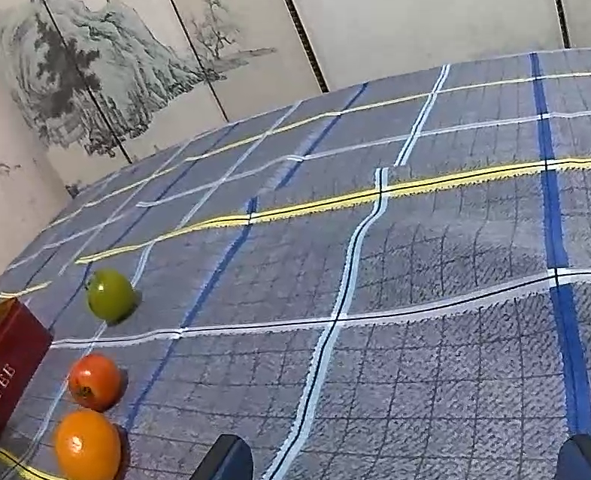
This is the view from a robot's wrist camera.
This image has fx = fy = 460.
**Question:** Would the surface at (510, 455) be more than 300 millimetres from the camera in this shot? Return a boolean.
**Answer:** false

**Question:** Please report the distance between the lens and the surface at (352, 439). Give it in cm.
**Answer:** 16

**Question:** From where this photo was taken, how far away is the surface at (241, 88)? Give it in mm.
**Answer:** 1206

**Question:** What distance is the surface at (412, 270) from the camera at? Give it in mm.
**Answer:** 217

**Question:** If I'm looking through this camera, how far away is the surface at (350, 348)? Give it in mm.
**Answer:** 195

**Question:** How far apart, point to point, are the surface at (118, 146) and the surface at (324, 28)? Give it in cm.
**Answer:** 103

